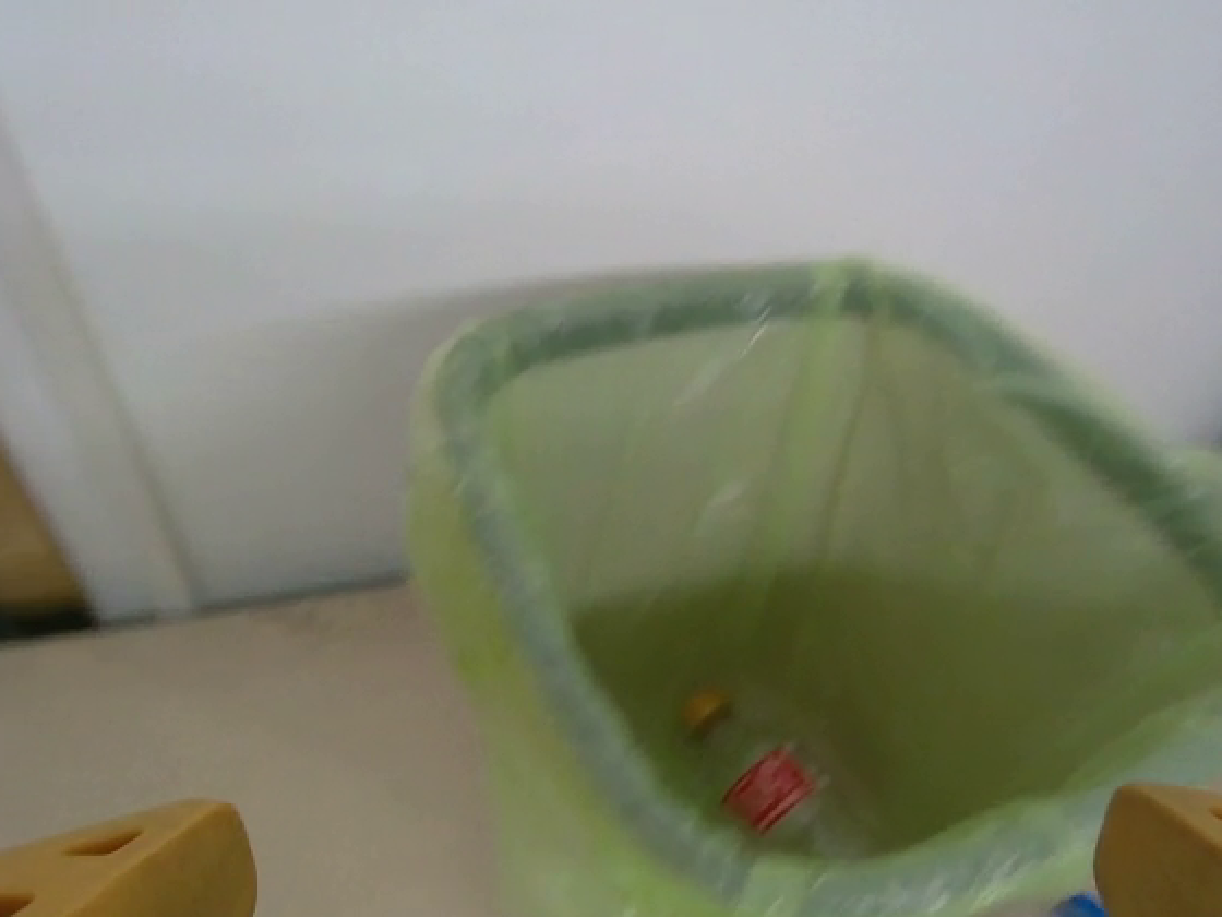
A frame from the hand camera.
Prompt: If a lid made to fit the green bag located at (801,481) were put over the red label located at (771,787), would it be too small?
Response: no

Prompt: Which one would leave more free room on a small plate if set down on it, the red label located at (771,787) or the green bag located at (801,481)?
Response: the red label

